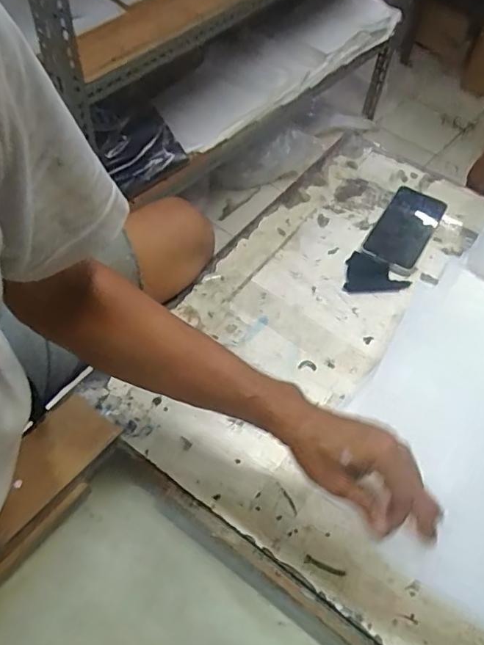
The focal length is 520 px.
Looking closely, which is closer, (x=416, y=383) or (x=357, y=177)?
(x=416, y=383)

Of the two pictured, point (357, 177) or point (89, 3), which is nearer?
point (357, 177)

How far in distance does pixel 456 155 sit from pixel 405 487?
1.904 meters

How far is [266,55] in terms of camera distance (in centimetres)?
150.1

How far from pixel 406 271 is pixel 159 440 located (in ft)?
1.297

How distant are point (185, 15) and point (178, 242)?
70.0 centimetres

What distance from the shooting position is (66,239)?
1.132 ft

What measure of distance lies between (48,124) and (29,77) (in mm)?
26

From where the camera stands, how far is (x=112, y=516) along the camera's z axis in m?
0.537

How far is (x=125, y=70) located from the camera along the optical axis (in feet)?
3.453

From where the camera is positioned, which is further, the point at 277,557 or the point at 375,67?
the point at 375,67

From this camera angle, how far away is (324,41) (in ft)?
5.096

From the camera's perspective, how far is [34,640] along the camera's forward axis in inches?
18.91

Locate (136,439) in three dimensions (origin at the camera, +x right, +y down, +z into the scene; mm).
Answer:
(-114, 127, 554)

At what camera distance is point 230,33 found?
59.74 inches

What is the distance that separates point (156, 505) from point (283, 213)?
0.436 m

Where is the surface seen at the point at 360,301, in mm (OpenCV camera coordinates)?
(154, -27, 676)

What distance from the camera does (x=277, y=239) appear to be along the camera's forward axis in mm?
734

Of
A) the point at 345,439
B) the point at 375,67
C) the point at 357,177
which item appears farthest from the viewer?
the point at 375,67

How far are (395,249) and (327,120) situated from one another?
1.378m

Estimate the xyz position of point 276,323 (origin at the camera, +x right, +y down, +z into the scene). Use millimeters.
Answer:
(43, 2, 643)

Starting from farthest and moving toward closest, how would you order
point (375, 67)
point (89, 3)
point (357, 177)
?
1. point (375, 67)
2. point (89, 3)
3. point (357, 177)

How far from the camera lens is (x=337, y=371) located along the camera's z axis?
2.026 ft
